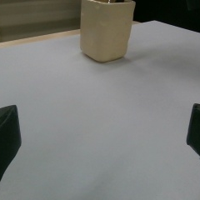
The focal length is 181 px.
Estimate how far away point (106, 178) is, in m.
0.169
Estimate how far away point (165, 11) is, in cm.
94.5
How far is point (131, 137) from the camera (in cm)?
21.2
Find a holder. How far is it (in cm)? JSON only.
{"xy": [108, 28], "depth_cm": 31.6}
